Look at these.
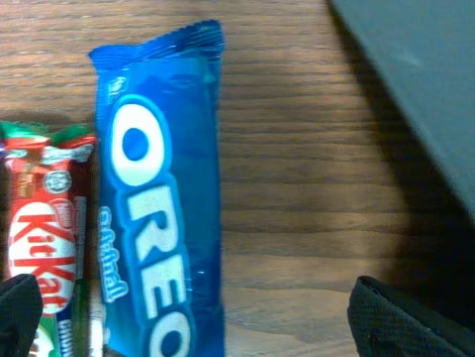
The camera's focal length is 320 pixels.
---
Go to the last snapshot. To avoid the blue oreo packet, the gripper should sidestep right.
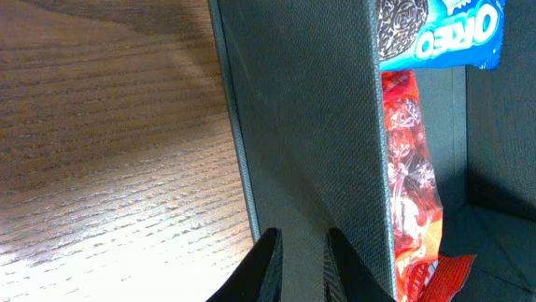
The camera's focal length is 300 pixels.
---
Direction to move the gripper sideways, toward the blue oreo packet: right.
